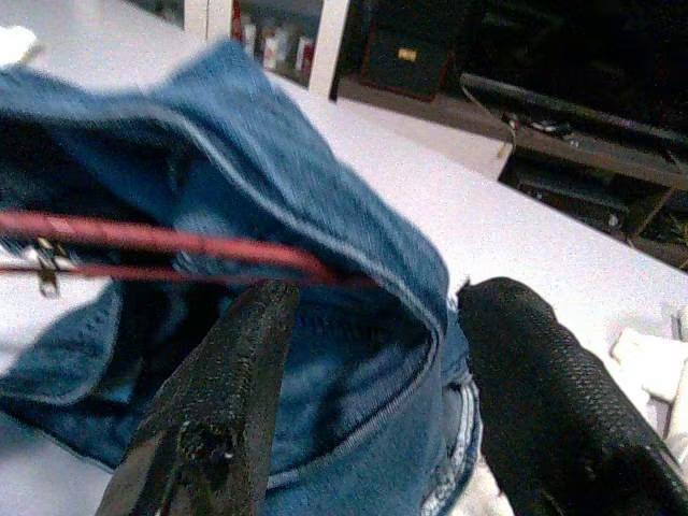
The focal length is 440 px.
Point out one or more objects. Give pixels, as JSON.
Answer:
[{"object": "red hanger", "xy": [162, 240]}]

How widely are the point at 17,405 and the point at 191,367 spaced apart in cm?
23.1

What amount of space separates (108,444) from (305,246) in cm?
19.8

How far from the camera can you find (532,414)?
6.8cm

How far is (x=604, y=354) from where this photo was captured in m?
0.40

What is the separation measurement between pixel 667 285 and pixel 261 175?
2.063ft

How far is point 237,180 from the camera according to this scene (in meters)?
0.09

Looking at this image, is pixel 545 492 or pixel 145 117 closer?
pixel 545 492

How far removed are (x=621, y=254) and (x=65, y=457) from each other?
25.33 inches

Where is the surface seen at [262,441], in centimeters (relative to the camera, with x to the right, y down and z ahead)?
(-1.3, 3.1, 6.9)

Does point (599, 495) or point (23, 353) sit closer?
point (599, 495)

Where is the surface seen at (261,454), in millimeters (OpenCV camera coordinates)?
(-13, 32, 69)

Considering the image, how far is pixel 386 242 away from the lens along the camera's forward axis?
10.2 cm

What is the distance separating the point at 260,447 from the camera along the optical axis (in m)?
0.07

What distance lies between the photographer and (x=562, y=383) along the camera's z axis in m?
0.06

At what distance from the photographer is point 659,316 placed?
1.588 ft

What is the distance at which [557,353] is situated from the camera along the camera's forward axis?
69mm

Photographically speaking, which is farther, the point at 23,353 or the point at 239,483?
the point at 23,353
